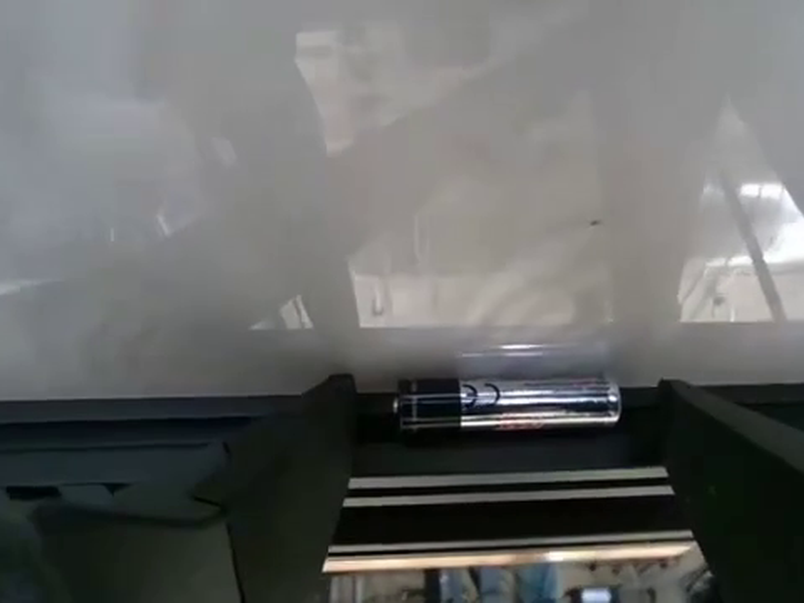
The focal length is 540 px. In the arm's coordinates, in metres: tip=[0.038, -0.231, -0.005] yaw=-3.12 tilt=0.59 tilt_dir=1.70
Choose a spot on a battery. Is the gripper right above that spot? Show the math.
Battery: at (444, 404)
Going straight down, the gripper lands at: (490, 401)
Gap right in the picture ≈ -0.010 m
Gap up in the picture ≈ 0.007 m
Picture right, in the arm's axes = (cos(yaw), sin(yaw)) = (cos(-3.12), sin(-3.12)) = (-1.000, -0.022)
Picture up, in the arm's axes = (-sin(yaw), cos(yaw)) = (0.022, -1.000)
Move = gap right × picture right + gap up × picture up = -0.010 × (-1.000, -0.022) + 0.007 × (0.022, -1.000) = (0.010, -0.007) m
Target = tip + move = (0.038, -0.231) + (0.010, -0.007) = (0.048, -0.238) m
Length of the move = √(0.010² + (-0.007)²) = 0.012 m
Lined up (within 0.02 m)? 0.012 < 0.02, so yes
